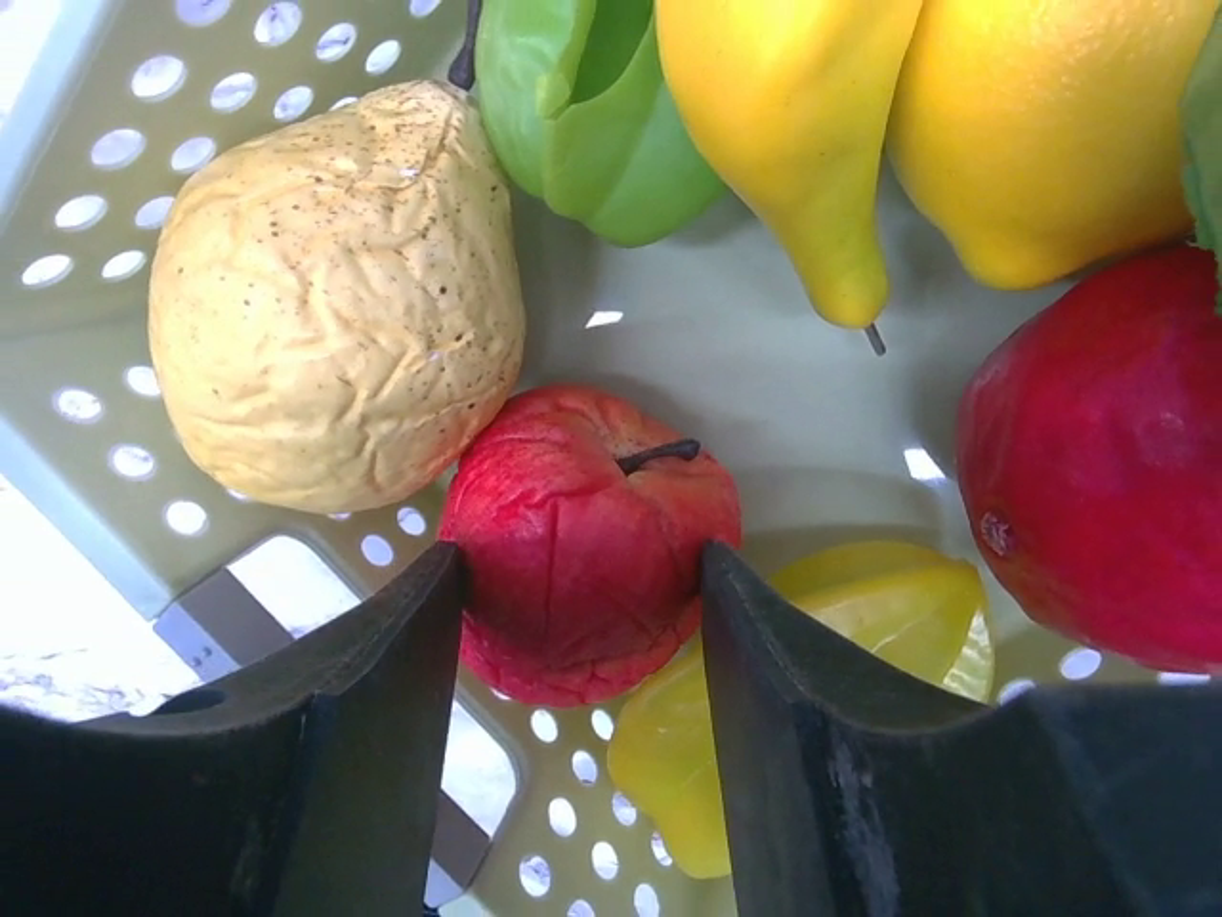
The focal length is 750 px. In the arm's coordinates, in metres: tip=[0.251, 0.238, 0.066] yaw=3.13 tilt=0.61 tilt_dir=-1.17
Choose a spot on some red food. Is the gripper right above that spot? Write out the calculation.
Red food: pixel (583, 545)
Going straight down, the gripper lands at: (585, 561)
Offset right in the picture ~ 0.005 m
Offset up in the picture ~ 0.011 m
Picture right, in the arm's axes = (cos(yaw), sin(yaw)) = (cos(3.13), sin(3.13)) = (-1.000, 0.012)
Picture up, in the arm's axes = (-sin(yaw), cos(yaw)) = (-0.012, -1.000)
Move = offset right * picture right + offset up * picture up = 0.005 * (-1.000, 0.012) + 0.011 * (-0.012, -1.000) = (-0.005, -0.011) m
Target = tip + move = (0.251, 0.238) + (-0.005, -0.011) = (0.246, 0.227) m
Distance to move = sqrt((-0.005)**2 + (-0.011)**2) = 0.012 m
Lined up (within 0.02 m)? 0.012 < 0.02, so yes
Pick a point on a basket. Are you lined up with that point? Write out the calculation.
Basket: pixel (694, 323)
Going straight down, the gripper lands at: (585, 561)
Offset right in the picture ~ 0.013 m
Offset up in the picture ~ 0.041 m
Picture right, in the arm's axes = (cos(yaw), sin(yaw)) = (cos(3.13), sin(3.13)) = (-1.000, 0.012)
Picture up, in the arm's axes = (-sin(yaw), cos(yaw)) = (-0.012, -1.000)
Move = offset right * picture right + offset up * picture up = 0.013 * (-1.000, 0.012) + 0.041 * (-0.012, -1.000) = (-0.013, -0.041) m
Target = tip + move = (0.251, 0.238) + (-0.013, -0.041) = (0.238, 0.197) m
Distance to move = sqrt((-0.013)**2 + (-0.041)**2) = 0.043 m
Lined up (within 0.02 m)? 0.043 >= 0.02, so no
